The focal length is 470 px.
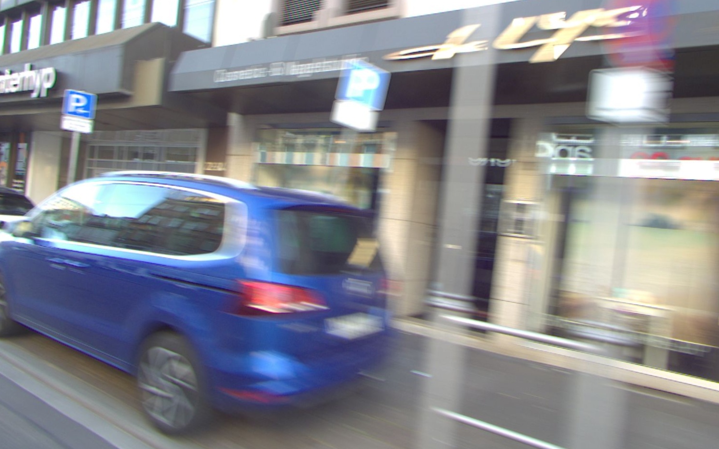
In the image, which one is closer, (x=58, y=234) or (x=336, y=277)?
(x=336, y=277)

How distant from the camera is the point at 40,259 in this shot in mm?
4256

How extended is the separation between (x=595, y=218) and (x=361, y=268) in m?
3.97

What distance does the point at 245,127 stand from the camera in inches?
353

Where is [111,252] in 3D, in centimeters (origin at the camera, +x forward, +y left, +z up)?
(364, 186, -21)

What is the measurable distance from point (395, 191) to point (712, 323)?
424cm

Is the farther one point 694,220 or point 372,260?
point 694,220

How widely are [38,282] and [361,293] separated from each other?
295 centimetres

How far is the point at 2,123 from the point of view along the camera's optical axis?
41.4 ft

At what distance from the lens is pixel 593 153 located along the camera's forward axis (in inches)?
238

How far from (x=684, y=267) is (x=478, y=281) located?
2.84m

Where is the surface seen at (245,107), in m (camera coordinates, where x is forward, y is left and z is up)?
(8.83, 2.09, 2.06)

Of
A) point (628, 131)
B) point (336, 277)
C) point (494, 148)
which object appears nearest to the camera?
point (628, 131)

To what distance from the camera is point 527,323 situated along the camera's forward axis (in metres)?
5.77

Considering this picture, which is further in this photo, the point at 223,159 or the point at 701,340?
the point at 223,159

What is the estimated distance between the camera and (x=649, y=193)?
18.6ft

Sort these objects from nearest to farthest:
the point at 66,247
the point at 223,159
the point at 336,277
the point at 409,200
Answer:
1. the point at 336,277
2. the point at 66,247
3. the point at 409,200
4. the point at 223,159

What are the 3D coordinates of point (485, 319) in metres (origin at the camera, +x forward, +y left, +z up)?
(7.28, -1.97, -1.44)

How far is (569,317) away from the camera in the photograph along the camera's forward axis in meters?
6.06

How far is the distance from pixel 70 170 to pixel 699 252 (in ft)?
52.7

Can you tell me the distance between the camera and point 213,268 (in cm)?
304

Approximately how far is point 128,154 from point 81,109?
5807mm

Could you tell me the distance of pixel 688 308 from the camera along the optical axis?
533 centimetres
